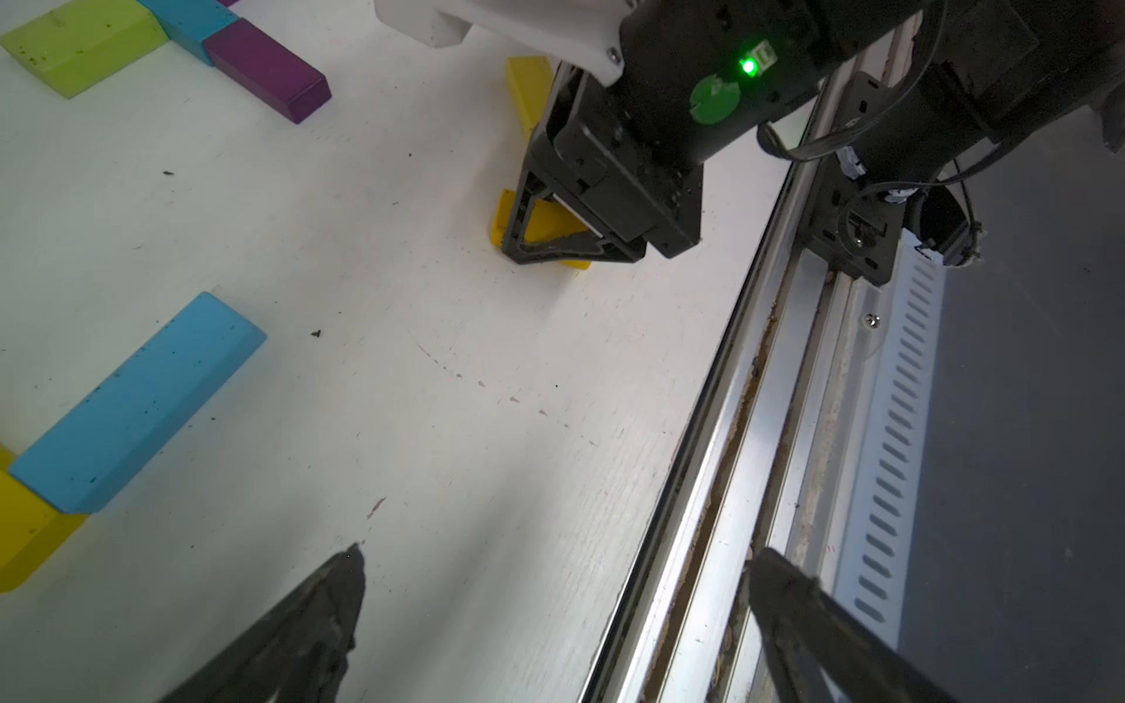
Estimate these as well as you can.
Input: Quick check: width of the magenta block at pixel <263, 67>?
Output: ~3.2 cm
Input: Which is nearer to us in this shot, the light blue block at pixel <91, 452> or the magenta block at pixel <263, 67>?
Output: the light blue block
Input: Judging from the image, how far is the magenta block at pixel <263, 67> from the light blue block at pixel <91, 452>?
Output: ~19.9 cm
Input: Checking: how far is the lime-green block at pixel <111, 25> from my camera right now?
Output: ~20.9 cm
